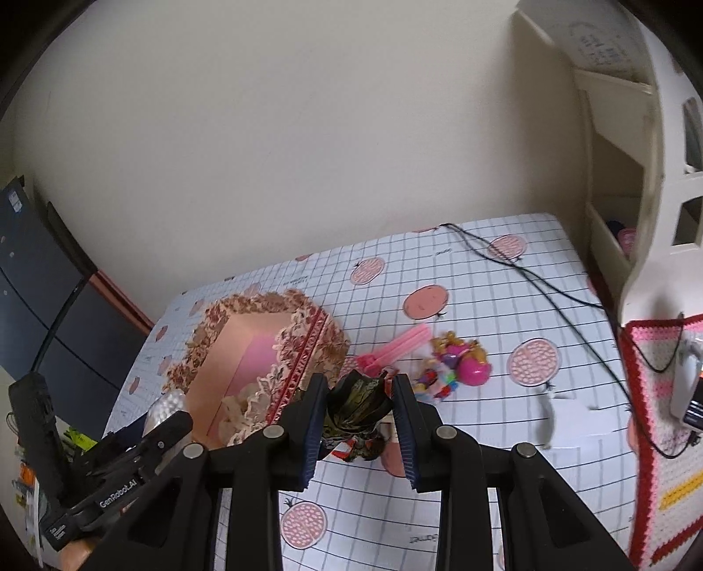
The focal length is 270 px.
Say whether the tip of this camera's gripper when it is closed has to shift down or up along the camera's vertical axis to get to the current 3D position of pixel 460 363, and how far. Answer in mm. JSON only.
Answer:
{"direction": "down", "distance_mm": 23}

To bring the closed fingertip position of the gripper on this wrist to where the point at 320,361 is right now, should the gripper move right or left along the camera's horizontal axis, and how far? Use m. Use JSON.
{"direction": "left", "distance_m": 0.047}

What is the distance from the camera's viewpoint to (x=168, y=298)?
1122 millimetres

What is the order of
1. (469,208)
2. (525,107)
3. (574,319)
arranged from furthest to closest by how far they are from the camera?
(469,208)
(525,107)
(574,319)

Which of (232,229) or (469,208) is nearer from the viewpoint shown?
(469,208)

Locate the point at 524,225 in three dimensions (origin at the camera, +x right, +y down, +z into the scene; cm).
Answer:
(30.6, -15.4, 40.7)

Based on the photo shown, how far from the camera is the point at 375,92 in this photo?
349mm

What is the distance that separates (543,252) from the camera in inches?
13.96

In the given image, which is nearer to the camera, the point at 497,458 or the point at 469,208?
the point at 497,458

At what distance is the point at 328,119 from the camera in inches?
15.96

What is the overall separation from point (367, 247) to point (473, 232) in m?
0.22

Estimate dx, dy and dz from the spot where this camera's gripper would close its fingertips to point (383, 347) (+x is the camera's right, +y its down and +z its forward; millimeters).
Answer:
(34, 12, 217)

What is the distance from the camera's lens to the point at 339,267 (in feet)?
1.78

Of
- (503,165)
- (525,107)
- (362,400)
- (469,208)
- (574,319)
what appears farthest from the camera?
(469,208)

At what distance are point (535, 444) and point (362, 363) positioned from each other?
236 millimetres

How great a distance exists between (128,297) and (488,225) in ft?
6.47

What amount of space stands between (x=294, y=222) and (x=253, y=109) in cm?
29.0

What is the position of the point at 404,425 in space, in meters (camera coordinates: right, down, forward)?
(0.017, 0.040, 0.088)

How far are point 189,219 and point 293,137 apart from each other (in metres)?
0.45

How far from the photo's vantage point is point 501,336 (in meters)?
0.31

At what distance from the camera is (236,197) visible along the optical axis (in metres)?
0.58

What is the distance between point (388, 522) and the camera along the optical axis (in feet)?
0.72

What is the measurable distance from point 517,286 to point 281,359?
0.33m

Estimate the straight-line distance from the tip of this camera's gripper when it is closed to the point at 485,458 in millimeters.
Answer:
75

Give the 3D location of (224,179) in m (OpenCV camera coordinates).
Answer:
(-0.323, -0.319, 0.548)

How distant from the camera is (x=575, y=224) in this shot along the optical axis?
41.4cm

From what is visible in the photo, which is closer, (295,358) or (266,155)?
(295,358)
